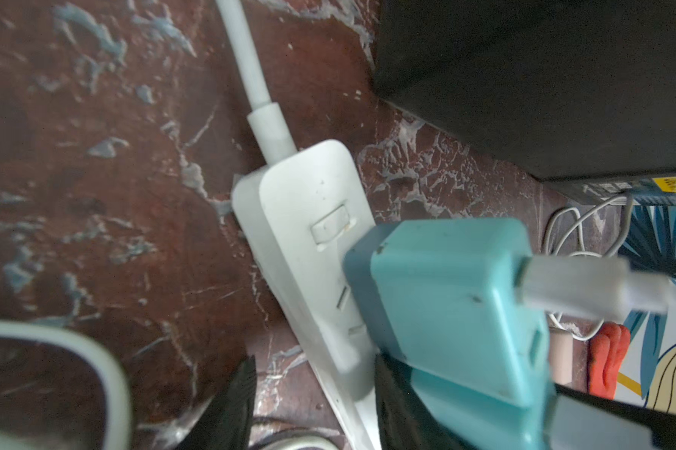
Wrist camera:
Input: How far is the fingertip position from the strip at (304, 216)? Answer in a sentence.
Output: The distance from the fingertips to the strip at (304, 216) is 54 mm.
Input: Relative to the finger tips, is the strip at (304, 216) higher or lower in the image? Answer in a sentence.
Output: The strip at (304, 216) is higher in the image.
